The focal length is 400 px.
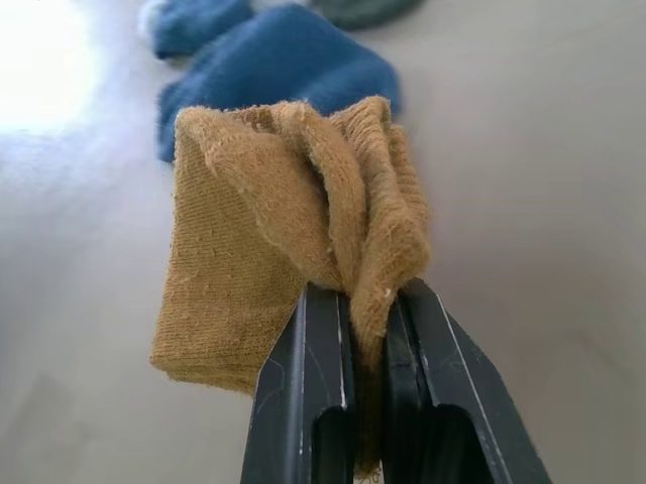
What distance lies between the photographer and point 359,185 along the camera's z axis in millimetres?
80

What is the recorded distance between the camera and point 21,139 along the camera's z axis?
346mm

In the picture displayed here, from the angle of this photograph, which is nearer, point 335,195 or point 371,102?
point 335,195

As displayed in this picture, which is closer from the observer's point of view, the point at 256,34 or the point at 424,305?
the point at 424,305

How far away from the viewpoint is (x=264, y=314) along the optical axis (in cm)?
10.1

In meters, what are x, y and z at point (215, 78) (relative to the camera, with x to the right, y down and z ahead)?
(-0.051, -0.083, 0.199)

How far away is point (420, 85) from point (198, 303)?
0.449ft

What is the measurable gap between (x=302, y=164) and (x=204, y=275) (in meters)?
0.042

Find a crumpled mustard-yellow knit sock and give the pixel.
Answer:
[274, 252]

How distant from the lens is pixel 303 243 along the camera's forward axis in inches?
3.21

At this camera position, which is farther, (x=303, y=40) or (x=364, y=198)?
(x=303, y=40)

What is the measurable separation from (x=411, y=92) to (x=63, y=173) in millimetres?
248

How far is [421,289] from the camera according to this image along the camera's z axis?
7.6 centimetres

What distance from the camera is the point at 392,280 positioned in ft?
0.223

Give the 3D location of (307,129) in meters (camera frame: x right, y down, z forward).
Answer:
(-0.002, -0.024, 0.083)

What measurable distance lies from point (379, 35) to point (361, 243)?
170mm

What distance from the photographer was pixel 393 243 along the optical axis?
0.069m

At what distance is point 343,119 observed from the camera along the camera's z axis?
97 millimetres
